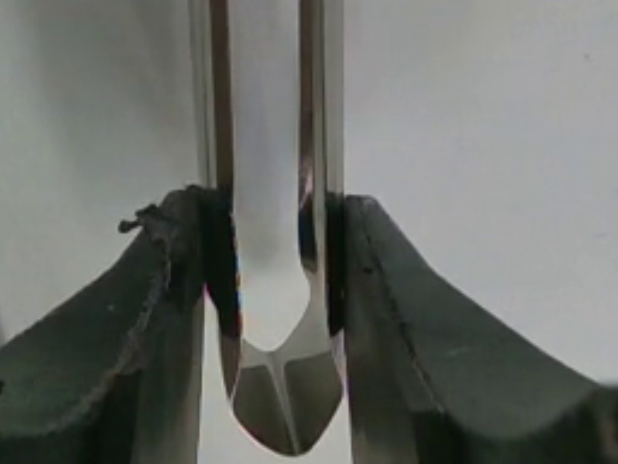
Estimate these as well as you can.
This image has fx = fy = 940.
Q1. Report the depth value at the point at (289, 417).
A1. Looks like 15.0cm.

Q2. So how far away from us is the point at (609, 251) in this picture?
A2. Roughly 19.1cm from the viewpoint.

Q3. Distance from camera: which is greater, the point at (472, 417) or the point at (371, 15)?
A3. It's the point at (371, 15).

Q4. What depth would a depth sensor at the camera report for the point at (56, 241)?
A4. It's roughly 17.2cm from the lens.

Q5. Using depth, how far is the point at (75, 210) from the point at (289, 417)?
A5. Roughly 5.4cm.

